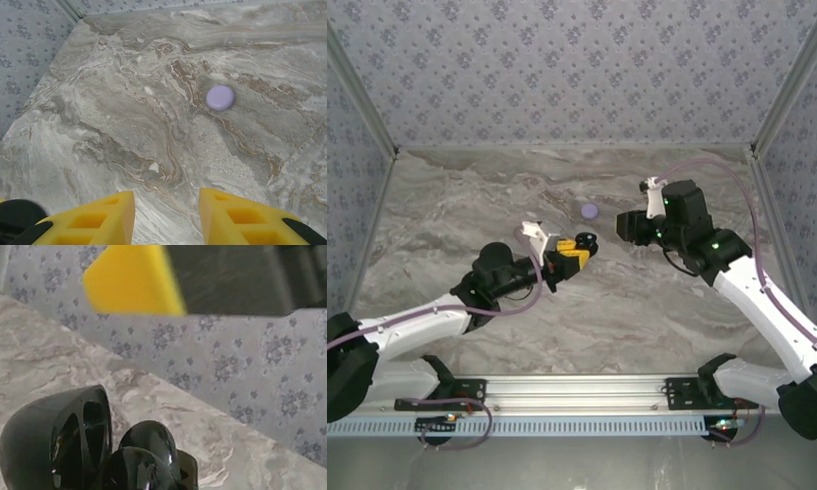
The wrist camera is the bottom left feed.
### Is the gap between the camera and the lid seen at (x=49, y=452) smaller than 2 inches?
no

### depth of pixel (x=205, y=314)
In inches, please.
5.2 inches

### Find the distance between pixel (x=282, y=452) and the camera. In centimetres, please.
62.3 centimetres

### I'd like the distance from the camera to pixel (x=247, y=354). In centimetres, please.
69.0 centimetres

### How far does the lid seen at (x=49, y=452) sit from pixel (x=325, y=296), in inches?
4.0 inches

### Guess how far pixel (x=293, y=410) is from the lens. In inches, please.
27.2 inches

